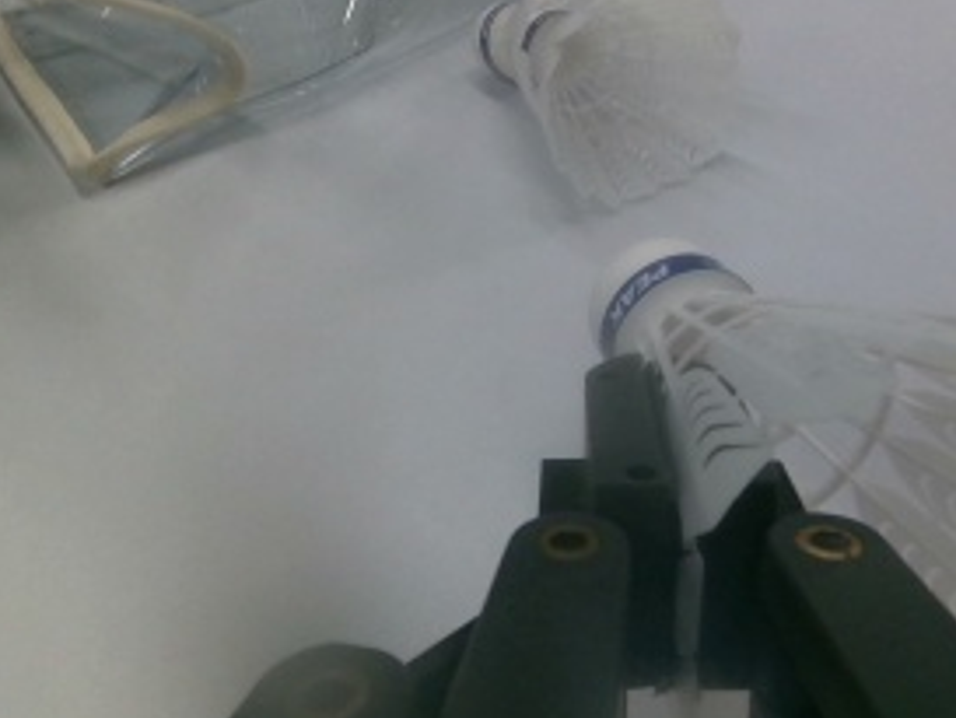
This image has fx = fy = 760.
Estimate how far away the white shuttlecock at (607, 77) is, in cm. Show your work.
True span ≈ 5.9 cm
Edge pixels: (544, 122), (716, 1)
Span in pixels = √((716 - 544)² + (122 - 1)²) = 210 px
Distance = focal length × true span / span in pixels = 760 × 5.9 / 210 = 21.4 cm
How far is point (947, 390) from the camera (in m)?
0.110
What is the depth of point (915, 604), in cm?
6.0
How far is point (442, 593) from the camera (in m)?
0.156
